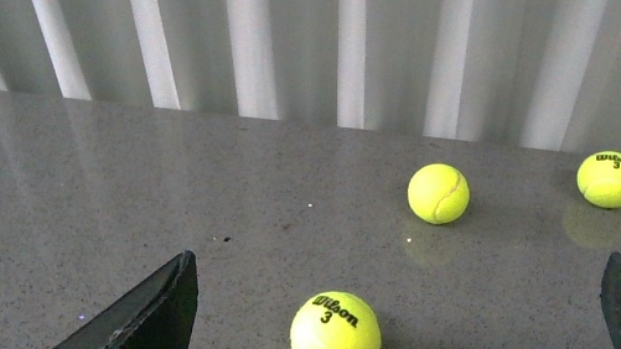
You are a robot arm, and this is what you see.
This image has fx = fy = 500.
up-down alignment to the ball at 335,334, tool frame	down 205mm
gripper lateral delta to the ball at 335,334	left 19mm
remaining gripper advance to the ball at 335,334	165mm
